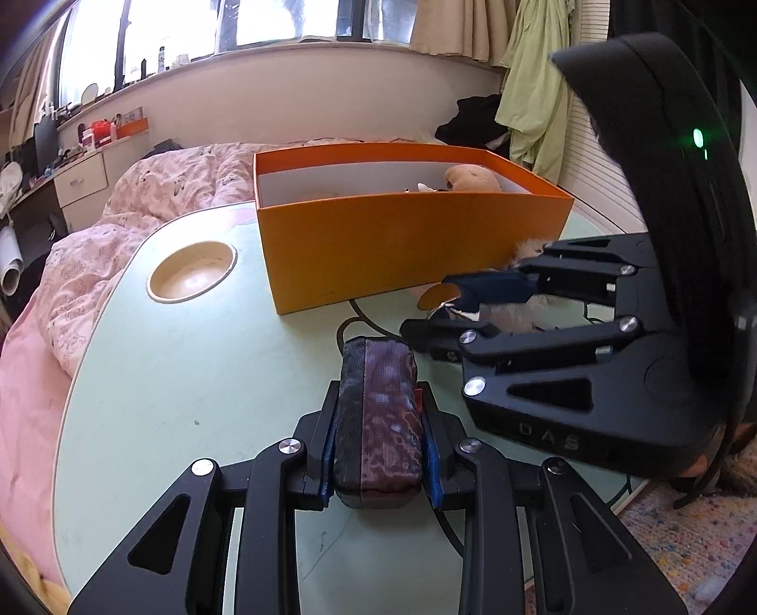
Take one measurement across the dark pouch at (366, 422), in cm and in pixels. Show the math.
True size ≈ 2.7 cm
Opposite edges: (336, 422), (421, 423)
Size in pixels = √((421 − 336)² + (423 − 422)²) = 85 px
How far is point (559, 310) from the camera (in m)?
0.18
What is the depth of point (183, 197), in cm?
59.3
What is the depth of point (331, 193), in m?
0.23
